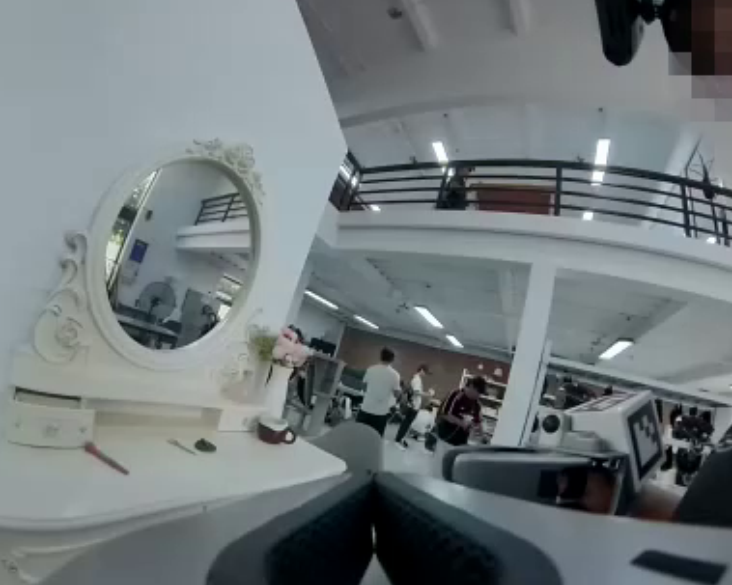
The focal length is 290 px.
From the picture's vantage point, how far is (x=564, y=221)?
2.479m

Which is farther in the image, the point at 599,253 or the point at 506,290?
the point at 506,290

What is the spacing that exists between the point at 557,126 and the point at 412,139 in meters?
2.511

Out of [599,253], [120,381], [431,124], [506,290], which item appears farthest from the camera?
[431,124]

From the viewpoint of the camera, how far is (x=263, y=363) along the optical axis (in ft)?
3.326

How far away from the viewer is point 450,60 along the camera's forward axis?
3.737 metres

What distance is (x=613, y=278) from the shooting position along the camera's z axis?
2218 mm

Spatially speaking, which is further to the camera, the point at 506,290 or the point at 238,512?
the point at 506,290

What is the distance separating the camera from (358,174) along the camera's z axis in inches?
178.33

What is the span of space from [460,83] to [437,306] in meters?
3.512

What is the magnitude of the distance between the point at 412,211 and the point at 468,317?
2186mm

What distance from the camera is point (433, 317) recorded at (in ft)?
15.340

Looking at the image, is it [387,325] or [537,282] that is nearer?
[537,282]

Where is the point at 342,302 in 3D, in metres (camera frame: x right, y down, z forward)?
(-0.380, 0.156, 4.755)

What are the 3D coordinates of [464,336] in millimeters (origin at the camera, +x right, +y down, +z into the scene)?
(1750, 772, 4970)

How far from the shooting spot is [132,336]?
64.2 cm

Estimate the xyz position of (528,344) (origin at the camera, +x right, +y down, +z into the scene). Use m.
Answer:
(1.332, 0.407, 2.178)

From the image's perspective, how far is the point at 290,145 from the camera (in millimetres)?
1049

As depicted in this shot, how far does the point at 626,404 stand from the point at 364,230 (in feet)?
11.425

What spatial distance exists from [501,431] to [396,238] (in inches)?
87.83

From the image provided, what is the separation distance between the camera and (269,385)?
0.949m

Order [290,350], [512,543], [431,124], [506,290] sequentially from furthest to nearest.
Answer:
[431,124] → [506,290] → [290,350] → [512,543]

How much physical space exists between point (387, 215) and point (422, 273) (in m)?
0.969
